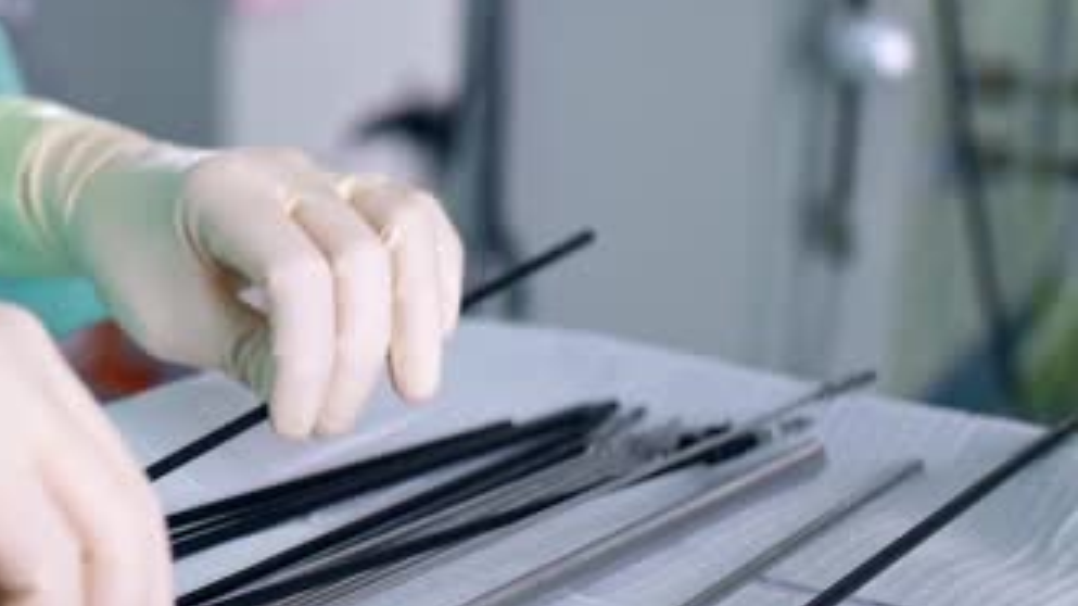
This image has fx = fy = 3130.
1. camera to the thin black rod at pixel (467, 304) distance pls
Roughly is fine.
Close to 42 inches.
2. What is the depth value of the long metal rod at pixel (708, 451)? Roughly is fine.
Roughly 42 inches.
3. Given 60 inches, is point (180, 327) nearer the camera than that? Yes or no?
Yes
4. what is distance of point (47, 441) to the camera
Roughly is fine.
Roughly 33 inches from the viewpoint.
